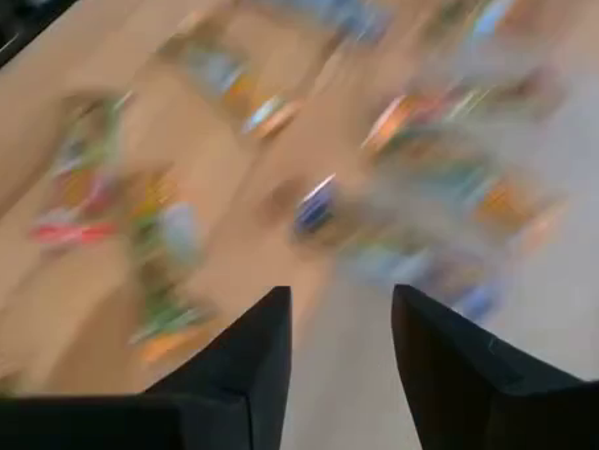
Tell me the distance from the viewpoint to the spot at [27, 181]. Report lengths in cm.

Approximately 29.1 centimeters

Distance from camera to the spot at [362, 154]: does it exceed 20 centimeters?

Yes

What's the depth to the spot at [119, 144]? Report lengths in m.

Approximately 0.310 meters

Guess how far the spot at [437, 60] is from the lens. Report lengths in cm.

Approximately 36.9 centimeters

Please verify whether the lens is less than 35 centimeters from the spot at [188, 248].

Yes

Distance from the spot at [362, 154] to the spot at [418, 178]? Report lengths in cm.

Approximately 4.4 centimeters

